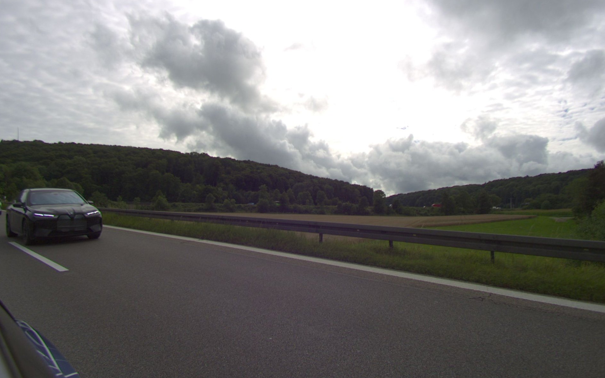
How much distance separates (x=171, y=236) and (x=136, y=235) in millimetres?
1731

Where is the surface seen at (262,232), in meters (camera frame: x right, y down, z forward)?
(-1.18, 1.24, 9.22)

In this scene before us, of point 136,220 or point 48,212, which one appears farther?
point 136,220

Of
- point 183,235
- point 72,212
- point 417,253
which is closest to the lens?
point 183,235

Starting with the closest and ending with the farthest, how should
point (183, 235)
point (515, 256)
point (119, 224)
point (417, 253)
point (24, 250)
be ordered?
point (515, 256) < point (24, 250) < point (183, 235) < point (119, 224) < point (417, 253)

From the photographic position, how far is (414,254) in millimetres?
36393

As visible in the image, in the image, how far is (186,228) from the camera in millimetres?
11513

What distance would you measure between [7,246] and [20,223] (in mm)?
1906

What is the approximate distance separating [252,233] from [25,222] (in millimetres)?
8212

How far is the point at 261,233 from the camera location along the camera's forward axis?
918cm

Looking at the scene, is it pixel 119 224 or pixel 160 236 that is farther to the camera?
pixel 119 224

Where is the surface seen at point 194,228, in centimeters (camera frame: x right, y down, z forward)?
(-380, 137, 1116)

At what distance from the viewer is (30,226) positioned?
35.6ft

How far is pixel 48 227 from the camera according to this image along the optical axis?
11.3m

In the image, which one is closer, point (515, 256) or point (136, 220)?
point (515, 256)

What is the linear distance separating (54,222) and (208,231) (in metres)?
5.95

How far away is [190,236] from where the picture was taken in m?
10.9

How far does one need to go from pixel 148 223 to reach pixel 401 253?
30022mm

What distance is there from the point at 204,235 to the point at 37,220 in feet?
19.4

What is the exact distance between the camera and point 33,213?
10.9 meters

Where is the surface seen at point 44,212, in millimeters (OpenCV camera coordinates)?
(-9160, 802, 11110)

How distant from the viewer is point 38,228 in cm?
1109

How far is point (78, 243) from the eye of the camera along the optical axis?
960 centimetres
